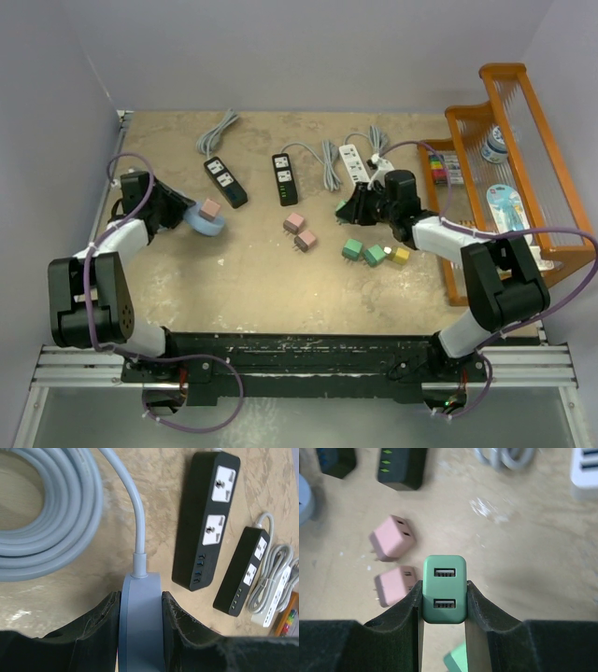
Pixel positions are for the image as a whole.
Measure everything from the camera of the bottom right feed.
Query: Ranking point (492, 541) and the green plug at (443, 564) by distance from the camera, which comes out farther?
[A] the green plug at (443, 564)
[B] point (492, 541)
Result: B
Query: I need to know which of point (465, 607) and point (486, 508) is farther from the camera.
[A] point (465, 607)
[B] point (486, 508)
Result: B
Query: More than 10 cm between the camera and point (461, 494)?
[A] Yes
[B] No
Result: A
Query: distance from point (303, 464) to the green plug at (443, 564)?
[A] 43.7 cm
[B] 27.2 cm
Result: A
